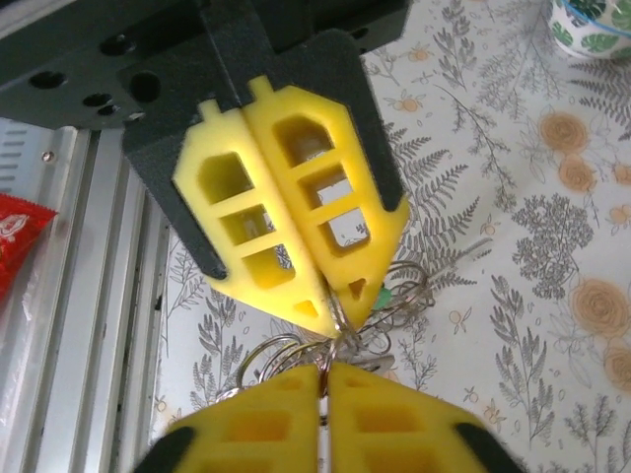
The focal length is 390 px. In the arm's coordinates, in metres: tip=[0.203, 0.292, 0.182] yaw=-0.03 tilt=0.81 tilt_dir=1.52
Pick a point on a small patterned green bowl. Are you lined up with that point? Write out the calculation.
Small patterned green bowl: pixel (590, 29)
Where the gripper would land if it went straight down: (315, 385)
Offset right in the picture ≈ 0.217 m
Offset up in the picture ≈ 0.256 m
Picture right, in the arm's axes = (cos(yaw), sin(yaw)) = (cos(-0.03), sin(-0.03)) = (1.000, -0.030)
Picture up, in the arm's axes = (-sin(yaw), cos(yaw)) = (0.030, 1.000)
Move = offset right × picture right + offset up × picture up = 0.217 × (1.000, -0.030) + 0.256 × (0.030, 1.000) = (0.225, 0.249) m
New position = tip + move = (0.203, 0.292) + (0.225, 0.249) = (0.428, 0.541) m
Distance to move = √(0.225² + 0.249²) = 0.336 m
Lined up (within 0.02 m)? 0.336 ≥ 0.02, so no
